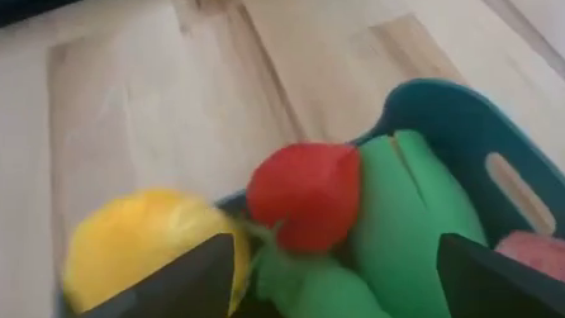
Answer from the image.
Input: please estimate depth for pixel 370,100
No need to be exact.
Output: 0.22 m.
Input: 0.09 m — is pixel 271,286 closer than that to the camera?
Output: No.
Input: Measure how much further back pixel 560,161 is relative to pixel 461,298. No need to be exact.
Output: 0.09 m.
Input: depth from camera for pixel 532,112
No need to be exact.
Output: 0.20 m.
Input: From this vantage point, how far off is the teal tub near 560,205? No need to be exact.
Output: 0.12 m.
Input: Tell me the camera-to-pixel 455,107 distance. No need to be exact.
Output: 0.14 m.
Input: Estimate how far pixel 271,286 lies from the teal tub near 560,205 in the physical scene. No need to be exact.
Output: 0.10 m.
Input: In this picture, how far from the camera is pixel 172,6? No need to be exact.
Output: 0.30 m.
